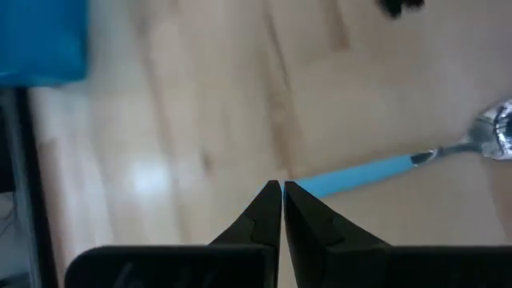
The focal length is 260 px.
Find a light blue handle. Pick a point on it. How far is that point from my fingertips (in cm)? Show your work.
Where the fingertips would meet: at (282, 191), depth ≈ 11.0 cm
Light blue handle: at (330, 183), depth ≈ 16.3 cm
Forward = object depth - fingertip depth = 16.3 - 11.0 = 5.3 cm
Right of the fingertips ≈ 3.5 cm
Down from the fingertips ≈ 0.4 cm
Distance = √(forward² + right² + down²) = √(5.3² + 3.5² + 0.4²) = 6.4 cm
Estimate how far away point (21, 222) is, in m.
0.333
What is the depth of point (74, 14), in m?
0.272
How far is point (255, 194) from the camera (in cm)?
19.0
